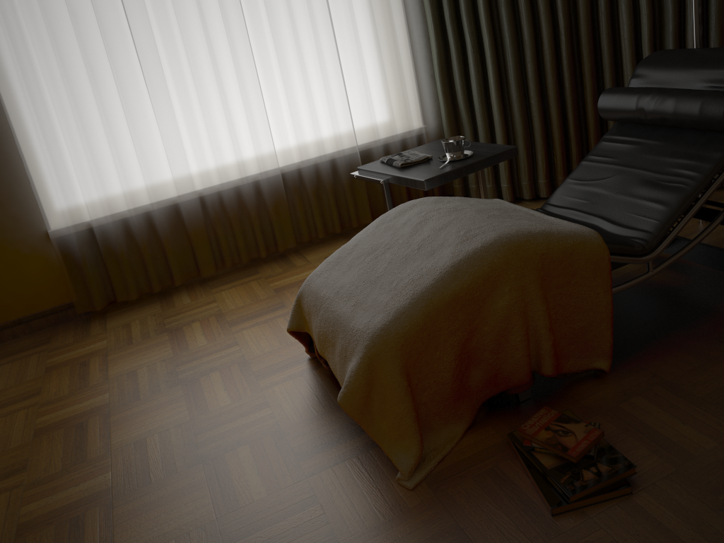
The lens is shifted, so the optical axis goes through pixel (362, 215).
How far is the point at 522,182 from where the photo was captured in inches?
137

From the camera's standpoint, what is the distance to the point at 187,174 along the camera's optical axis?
314cm

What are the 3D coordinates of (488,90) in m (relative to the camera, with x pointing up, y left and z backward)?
(0.69, -0.69, -3.44)

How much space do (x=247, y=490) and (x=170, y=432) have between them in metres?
0.46

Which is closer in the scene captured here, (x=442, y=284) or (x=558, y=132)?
(x=442, y=284)

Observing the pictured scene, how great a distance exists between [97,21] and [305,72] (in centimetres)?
101

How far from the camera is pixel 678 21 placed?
2.95 m

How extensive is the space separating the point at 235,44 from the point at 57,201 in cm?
114

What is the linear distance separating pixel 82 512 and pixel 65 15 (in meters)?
2.11

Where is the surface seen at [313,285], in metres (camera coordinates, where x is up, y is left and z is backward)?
(-0.23, 0.16, -2.06)

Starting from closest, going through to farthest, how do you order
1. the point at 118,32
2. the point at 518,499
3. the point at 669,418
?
the point at 518,499, the point at 669,418, the point at 118,32

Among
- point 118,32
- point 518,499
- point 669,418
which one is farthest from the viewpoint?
point 118,32

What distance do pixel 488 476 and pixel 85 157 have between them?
2.32 metres

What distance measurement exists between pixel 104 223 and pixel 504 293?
2.12m

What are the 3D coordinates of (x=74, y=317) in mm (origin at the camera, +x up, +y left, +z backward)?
(-521, 1460, -3173)

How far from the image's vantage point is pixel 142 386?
239cm

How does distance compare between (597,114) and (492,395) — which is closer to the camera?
(492,395)

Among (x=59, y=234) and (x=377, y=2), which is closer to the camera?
(x=59, y=234)

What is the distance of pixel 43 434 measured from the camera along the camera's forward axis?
220 centimetres

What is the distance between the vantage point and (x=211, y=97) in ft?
10.3

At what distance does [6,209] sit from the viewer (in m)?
2.96

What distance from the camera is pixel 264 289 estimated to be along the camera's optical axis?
120 inches

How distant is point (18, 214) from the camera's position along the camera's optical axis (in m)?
2.98
